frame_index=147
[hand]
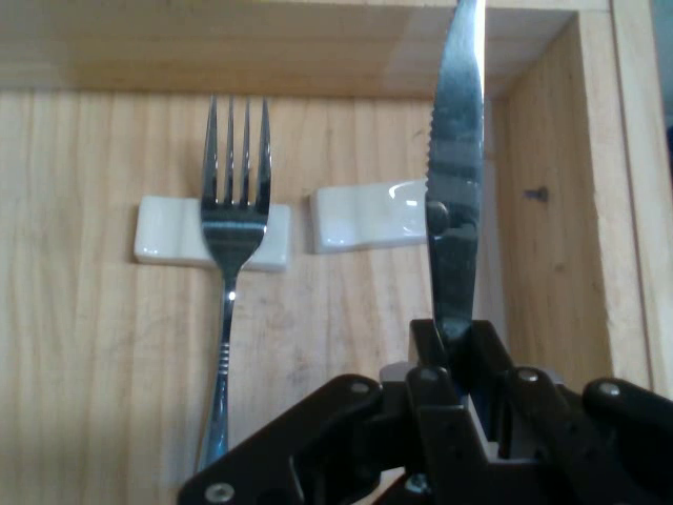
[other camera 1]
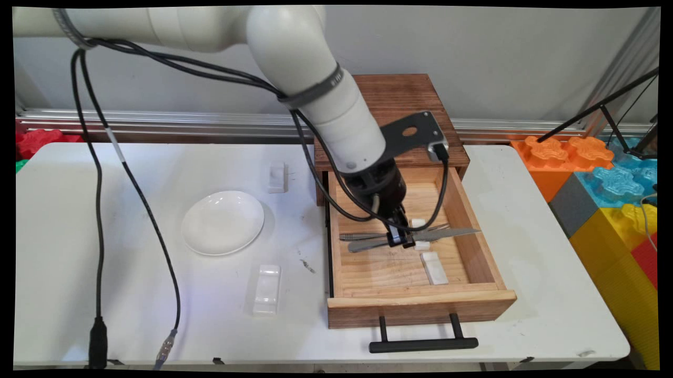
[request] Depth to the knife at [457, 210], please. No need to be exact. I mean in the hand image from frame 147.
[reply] Approximately 17 cm.
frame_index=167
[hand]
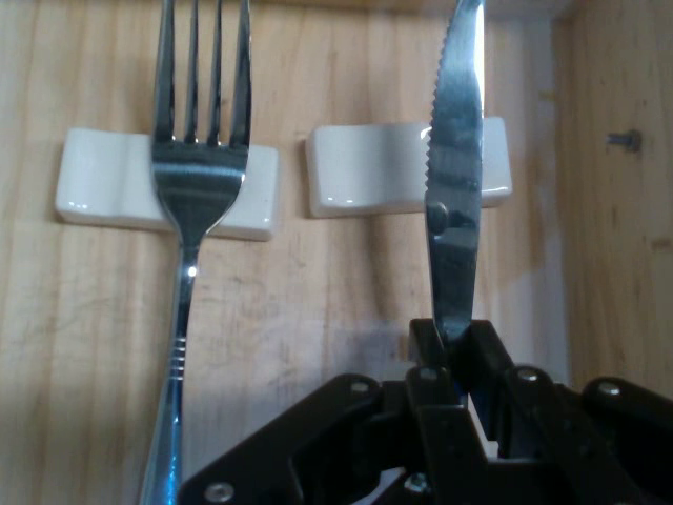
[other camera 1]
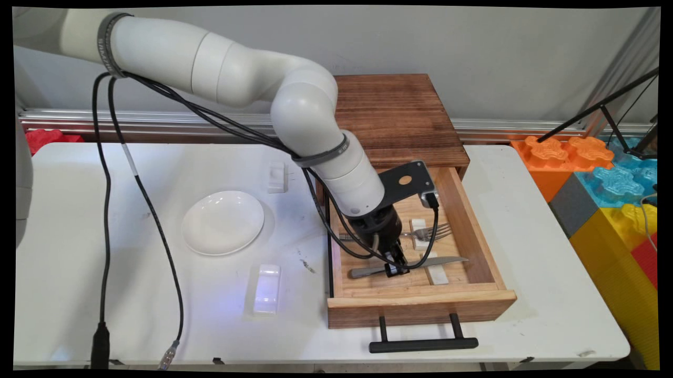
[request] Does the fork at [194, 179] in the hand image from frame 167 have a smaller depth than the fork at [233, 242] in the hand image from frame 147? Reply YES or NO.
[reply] YES.
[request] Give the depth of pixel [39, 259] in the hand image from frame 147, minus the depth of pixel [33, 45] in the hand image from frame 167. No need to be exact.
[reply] 7 cm.
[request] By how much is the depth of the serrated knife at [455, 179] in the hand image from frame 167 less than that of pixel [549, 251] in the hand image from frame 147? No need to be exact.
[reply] 12 cm.
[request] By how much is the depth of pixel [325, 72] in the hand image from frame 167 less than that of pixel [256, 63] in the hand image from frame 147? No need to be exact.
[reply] 5 cm.
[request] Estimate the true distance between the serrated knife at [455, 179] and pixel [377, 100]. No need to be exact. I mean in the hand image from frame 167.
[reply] Approximately 9 cm.
